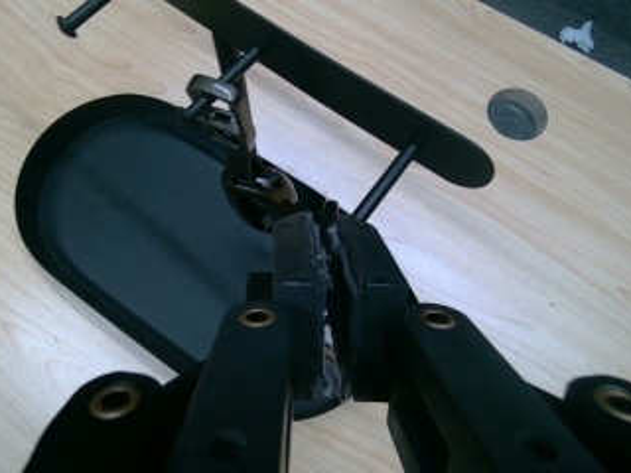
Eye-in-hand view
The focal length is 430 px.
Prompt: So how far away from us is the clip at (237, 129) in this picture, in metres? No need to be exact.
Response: 0.16

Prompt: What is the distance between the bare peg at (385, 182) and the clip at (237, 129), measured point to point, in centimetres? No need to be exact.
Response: 7

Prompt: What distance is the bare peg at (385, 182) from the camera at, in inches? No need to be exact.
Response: 5

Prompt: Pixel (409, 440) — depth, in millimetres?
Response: 71

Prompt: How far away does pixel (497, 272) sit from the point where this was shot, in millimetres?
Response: 330

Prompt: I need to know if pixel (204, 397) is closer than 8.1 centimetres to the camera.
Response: yes

